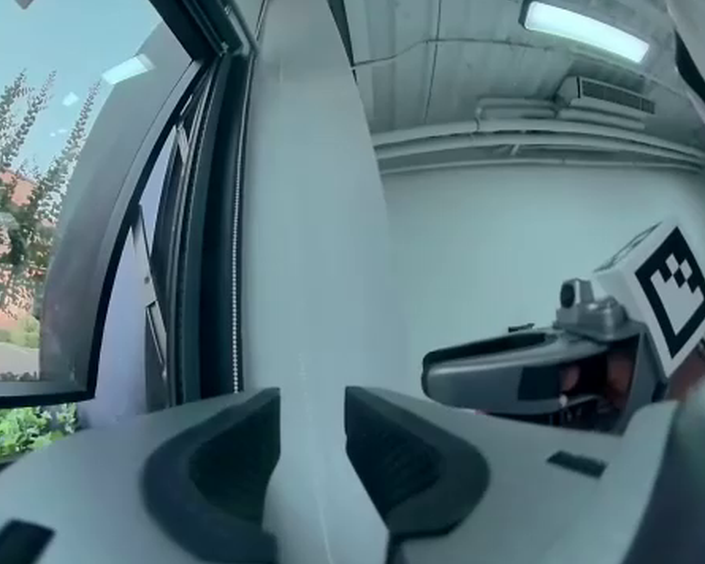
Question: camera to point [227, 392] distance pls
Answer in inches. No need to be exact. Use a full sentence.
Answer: Seen from the camera, point [227, 392] lies at a depth of 11 in.

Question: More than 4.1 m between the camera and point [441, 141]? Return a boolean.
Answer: false

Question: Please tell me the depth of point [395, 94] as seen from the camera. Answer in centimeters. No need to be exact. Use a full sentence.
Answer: The depth of point [395, 94] is 156 cm.

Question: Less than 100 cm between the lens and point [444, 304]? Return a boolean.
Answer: false

